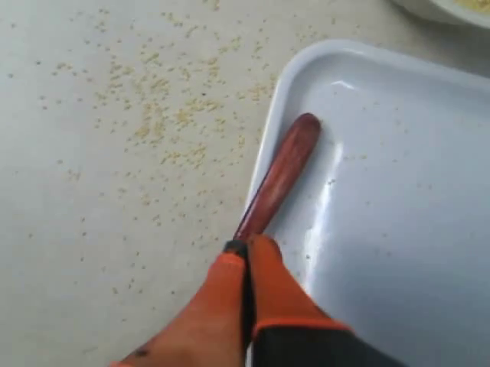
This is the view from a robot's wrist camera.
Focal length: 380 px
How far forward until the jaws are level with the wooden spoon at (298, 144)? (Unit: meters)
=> About 0.07 meters along the axis.
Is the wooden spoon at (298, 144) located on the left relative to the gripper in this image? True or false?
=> False
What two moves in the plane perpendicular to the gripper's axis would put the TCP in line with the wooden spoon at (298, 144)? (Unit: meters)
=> You'd move 0.03 meters right and 0.02 meters up.
